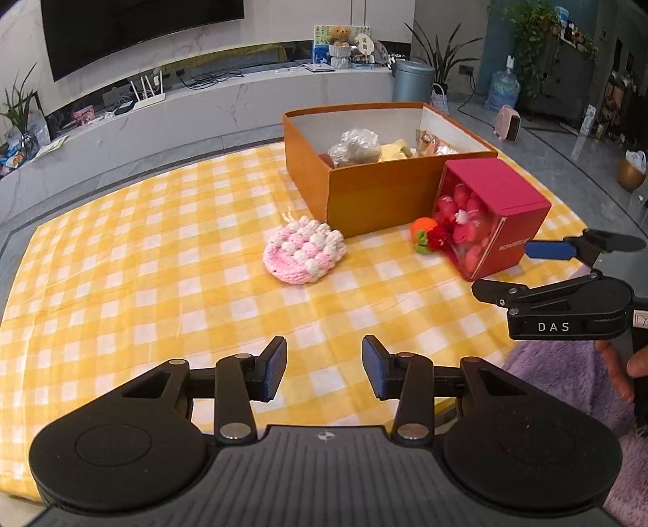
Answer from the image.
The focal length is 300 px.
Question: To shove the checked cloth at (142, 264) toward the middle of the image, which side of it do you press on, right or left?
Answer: left

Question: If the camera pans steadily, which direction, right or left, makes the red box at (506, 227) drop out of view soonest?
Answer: left

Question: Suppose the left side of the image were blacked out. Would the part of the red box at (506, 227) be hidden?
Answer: no

